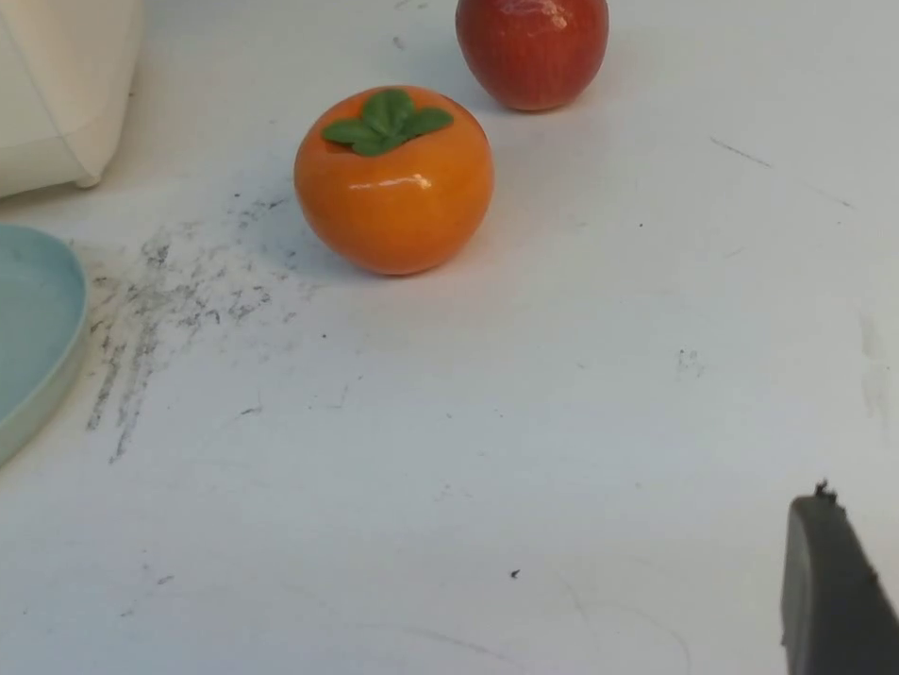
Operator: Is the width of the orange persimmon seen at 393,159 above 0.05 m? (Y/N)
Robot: Y.
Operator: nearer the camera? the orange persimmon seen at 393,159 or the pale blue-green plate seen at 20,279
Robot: orange persimmon
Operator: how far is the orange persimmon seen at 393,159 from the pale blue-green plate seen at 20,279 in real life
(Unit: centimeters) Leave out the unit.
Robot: 19.4
